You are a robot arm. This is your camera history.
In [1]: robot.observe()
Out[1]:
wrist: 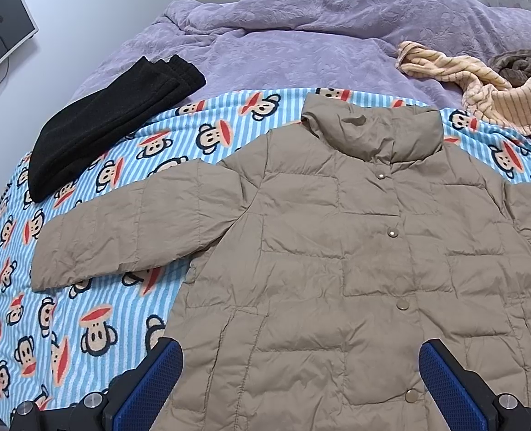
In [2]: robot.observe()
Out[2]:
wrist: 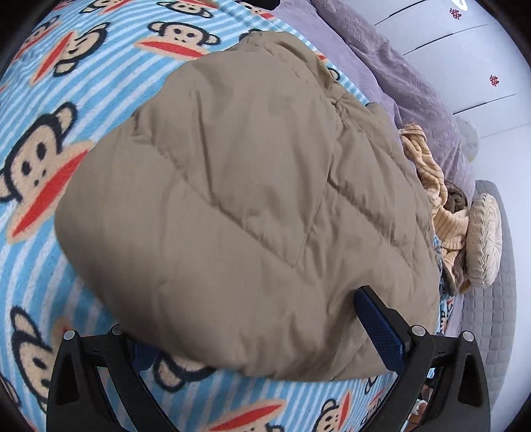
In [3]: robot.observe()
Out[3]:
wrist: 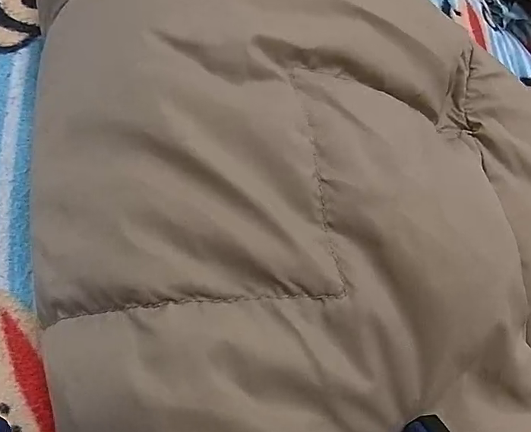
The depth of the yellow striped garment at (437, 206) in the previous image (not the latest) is 17.8 in.
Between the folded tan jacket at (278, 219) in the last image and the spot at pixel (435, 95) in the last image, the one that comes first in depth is the folded tan jacket at (278, 219) in the last image.
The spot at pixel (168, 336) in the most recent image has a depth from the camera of 3.6 in.
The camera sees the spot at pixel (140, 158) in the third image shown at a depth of 4.0 in.
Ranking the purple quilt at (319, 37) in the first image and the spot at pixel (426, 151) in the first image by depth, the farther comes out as the purple quilt at (319, 37) in the first image.
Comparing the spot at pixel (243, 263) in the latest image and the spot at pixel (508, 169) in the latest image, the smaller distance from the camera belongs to the spot at pixel (243, 263) in the latest image.
